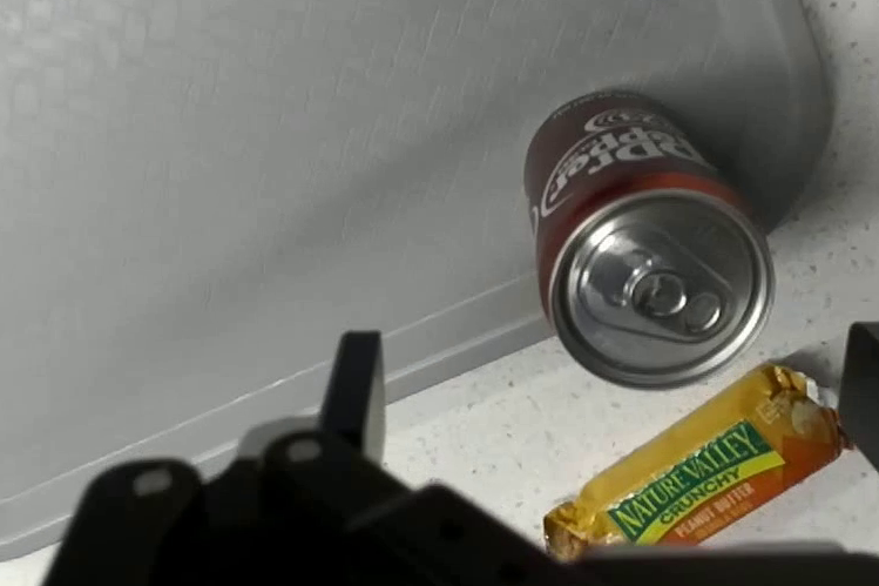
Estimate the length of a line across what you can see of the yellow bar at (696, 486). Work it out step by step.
Actual size ≈ 4.3 cm
Edges: (662, 432), (723, 528)
Apparent size = √((723 − 662)² + (528 − 432)²) = 114 px
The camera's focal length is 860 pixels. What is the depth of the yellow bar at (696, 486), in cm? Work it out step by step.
Distance from the camera = focal length × actual size ÷ apparent size = 860 × 4.3 ÷ 114 = 32.4 cm
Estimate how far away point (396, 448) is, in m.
0.356
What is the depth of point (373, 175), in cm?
30.7
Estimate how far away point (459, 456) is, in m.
0.356
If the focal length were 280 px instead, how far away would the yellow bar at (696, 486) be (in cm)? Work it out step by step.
Distance from the camera = focal length × actual size ÷ apparent size = 280 × 4.3 ÷ 114 = 10.6 cm
